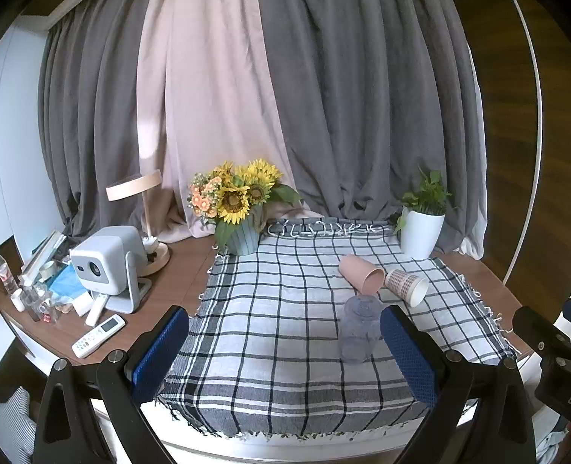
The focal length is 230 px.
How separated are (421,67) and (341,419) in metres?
0.912

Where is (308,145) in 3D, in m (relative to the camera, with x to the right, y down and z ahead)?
(0.073, -0.275, 0.697)

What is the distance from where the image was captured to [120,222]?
79.7cm

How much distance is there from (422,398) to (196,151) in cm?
77.4

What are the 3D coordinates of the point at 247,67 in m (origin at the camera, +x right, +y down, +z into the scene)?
(-0.114, -0.495, 0.566)

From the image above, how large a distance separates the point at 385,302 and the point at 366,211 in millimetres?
375

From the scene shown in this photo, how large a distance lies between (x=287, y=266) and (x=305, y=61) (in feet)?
1.985

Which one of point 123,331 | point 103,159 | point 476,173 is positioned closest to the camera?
point 123,331

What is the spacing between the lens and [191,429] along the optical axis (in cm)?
27.1

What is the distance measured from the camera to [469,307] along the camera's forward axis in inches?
16.94

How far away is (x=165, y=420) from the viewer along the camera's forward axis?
256mm

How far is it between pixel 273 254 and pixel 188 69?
2.166 ft

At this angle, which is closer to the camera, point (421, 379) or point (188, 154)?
point (421, 379)

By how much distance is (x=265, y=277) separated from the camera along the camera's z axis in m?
0.605

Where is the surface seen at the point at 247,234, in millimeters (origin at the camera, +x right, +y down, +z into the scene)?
(-113, 6, 678)

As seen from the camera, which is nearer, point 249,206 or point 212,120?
point 249,206

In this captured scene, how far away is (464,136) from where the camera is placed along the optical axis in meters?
0.525

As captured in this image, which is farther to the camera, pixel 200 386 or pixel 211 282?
pixel 211 282

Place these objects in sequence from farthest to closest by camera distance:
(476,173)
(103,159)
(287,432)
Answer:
1. (103,159)
2. (476,173)
3. (287,432)

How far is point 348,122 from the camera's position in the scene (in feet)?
2.147

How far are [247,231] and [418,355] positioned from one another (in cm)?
62.9

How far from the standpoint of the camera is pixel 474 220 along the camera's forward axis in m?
0.609

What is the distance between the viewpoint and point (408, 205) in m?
0.612
